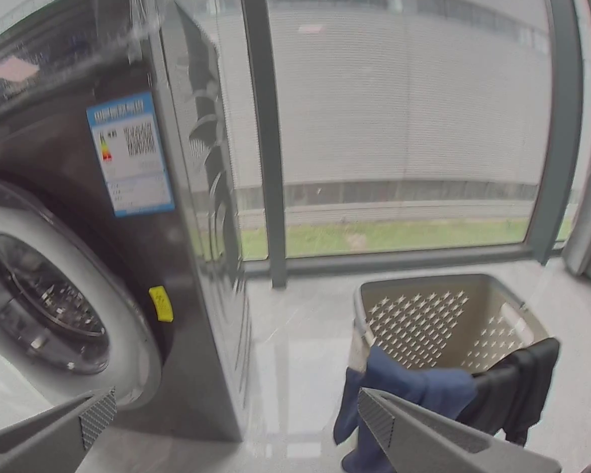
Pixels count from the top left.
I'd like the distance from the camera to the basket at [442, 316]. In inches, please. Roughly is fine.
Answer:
24
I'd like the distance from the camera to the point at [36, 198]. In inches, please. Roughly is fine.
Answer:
7
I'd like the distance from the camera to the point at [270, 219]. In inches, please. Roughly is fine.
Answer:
37
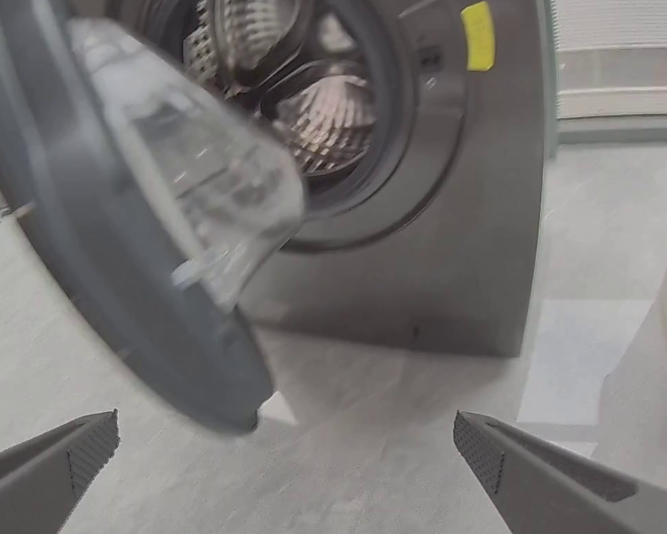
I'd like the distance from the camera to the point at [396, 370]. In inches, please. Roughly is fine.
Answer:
24
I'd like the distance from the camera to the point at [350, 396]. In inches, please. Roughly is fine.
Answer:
23
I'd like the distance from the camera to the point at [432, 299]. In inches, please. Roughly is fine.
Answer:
20
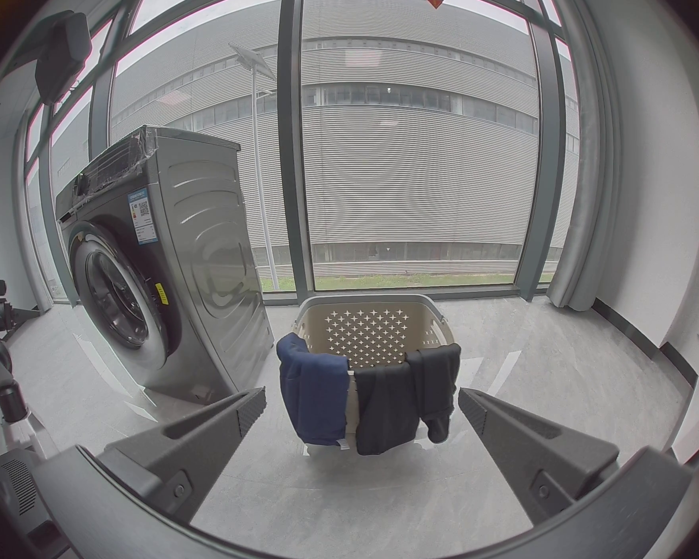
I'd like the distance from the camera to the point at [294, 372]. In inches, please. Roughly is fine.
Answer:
15
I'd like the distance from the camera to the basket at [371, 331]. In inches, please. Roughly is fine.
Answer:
25
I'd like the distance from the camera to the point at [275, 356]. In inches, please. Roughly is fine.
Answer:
33
